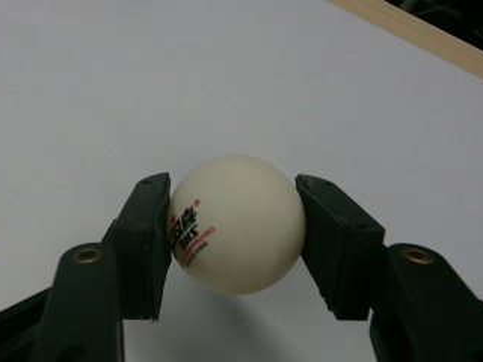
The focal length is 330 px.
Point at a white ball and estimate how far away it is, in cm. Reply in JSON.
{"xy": [236, 210], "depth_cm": 7.6}
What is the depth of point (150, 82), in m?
0.197
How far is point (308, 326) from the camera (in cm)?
13.3
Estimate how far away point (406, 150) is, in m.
0.191
